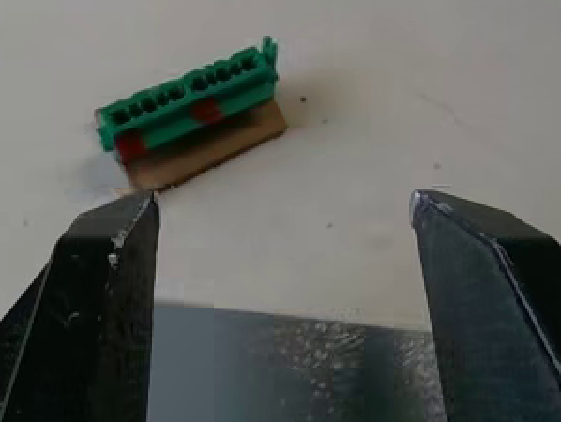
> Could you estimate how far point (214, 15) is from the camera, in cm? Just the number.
21.2
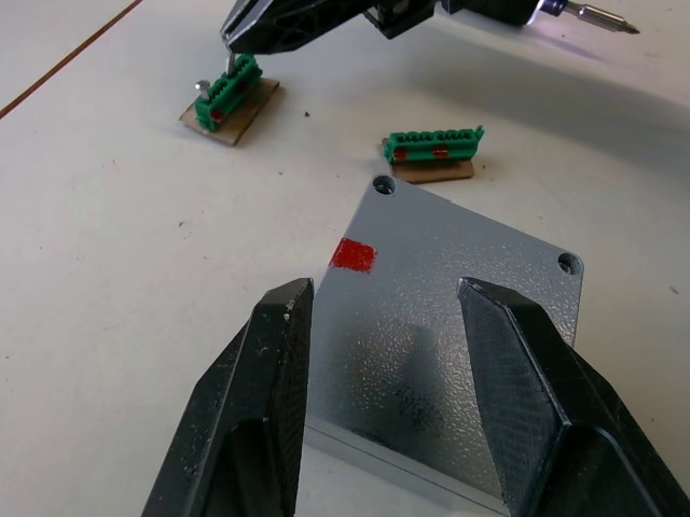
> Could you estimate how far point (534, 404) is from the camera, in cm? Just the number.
6.4
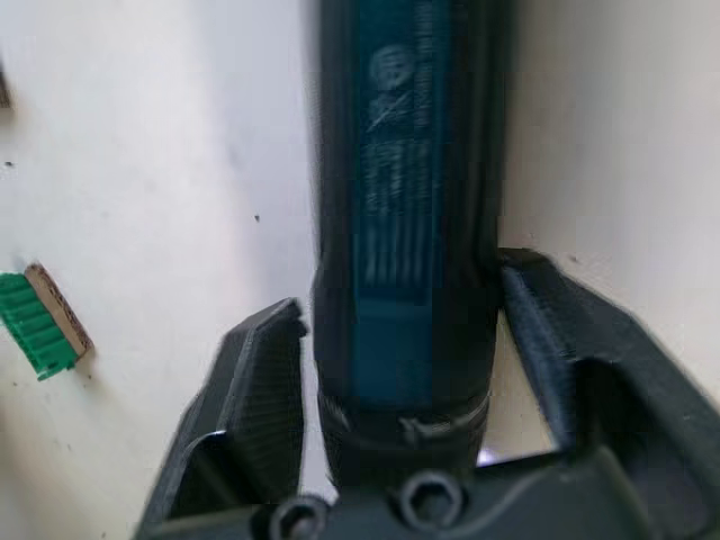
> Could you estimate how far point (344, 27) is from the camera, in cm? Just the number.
6.6
